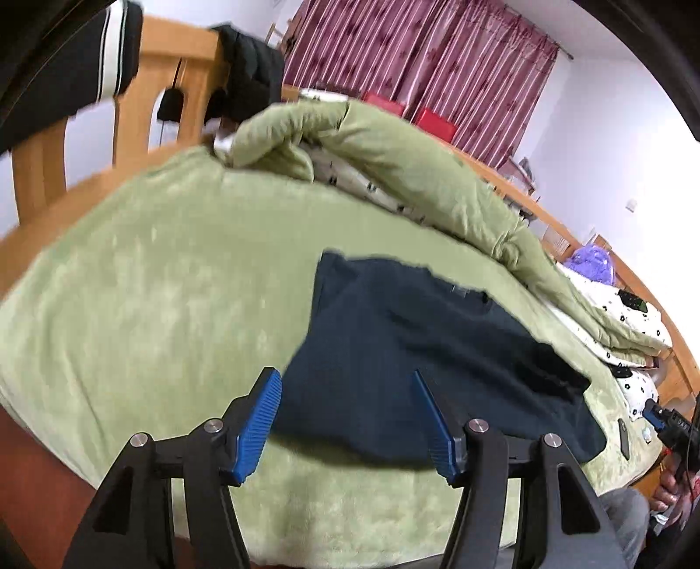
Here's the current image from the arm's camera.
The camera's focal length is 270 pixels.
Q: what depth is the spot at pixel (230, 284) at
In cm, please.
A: 32.3 centimeters
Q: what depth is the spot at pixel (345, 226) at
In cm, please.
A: 56.1 centimeters
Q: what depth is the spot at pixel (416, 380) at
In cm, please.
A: 10.6 centimeters
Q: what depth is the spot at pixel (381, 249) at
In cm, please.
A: 54.1 centimeters
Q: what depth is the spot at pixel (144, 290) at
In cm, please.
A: 25.5 centimeters
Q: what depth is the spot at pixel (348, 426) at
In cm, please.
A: 21.9 centimeters
